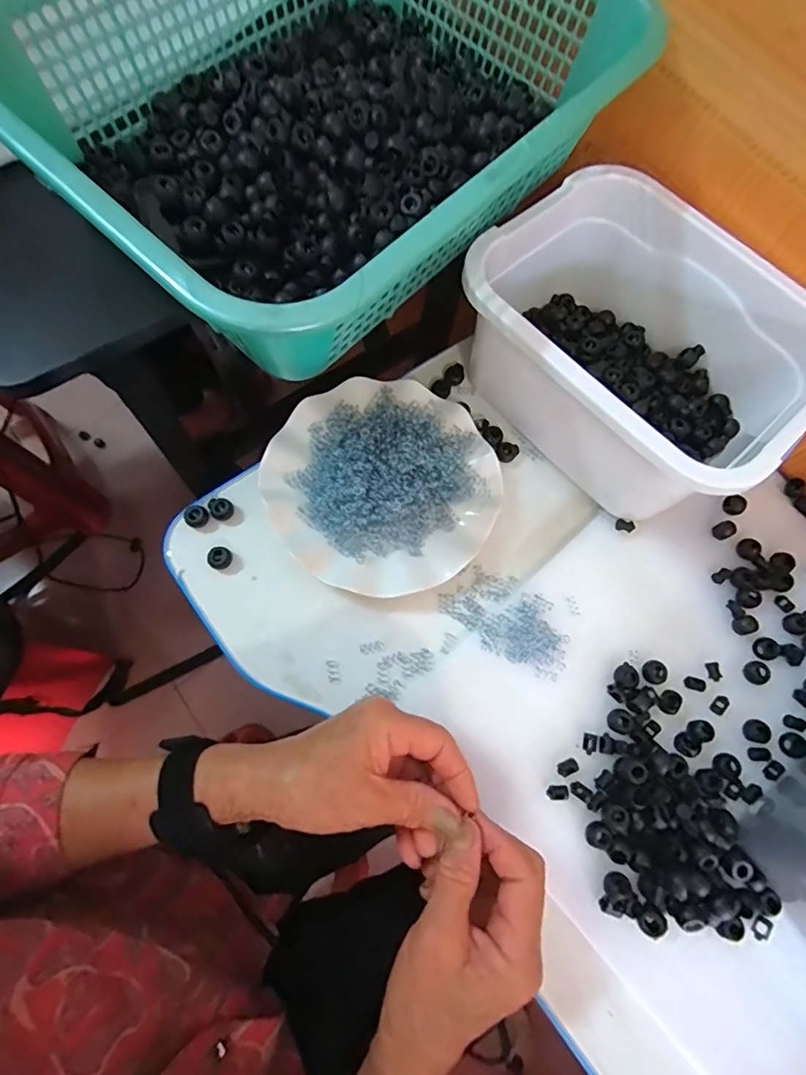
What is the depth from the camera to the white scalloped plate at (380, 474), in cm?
41.0
